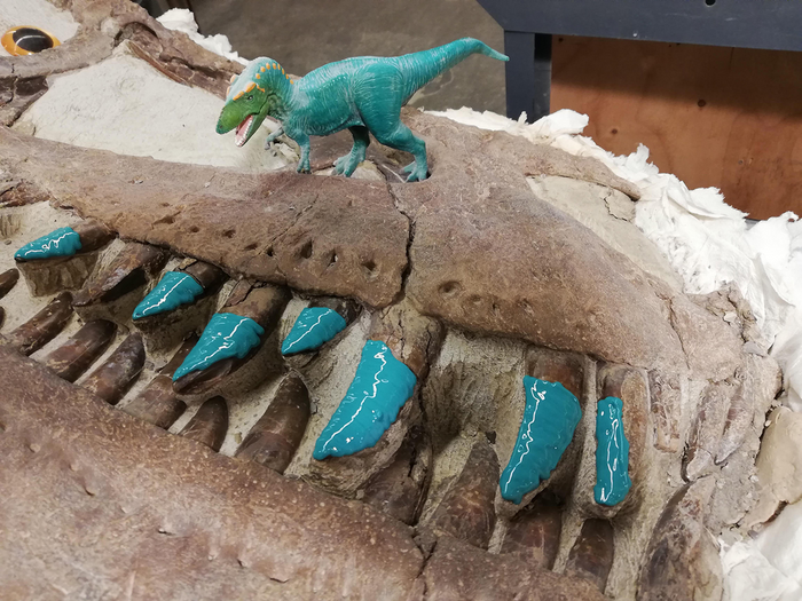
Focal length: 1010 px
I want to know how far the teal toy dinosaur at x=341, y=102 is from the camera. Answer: I'd estimate 66.5 cm.
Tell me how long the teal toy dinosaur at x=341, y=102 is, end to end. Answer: Estimated 19.5 cm.
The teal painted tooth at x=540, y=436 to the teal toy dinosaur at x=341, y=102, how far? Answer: About 27.5 cm apart.
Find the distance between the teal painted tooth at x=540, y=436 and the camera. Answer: The camera is 51.1 cm from the teal painted tooth at x=540, y=436.
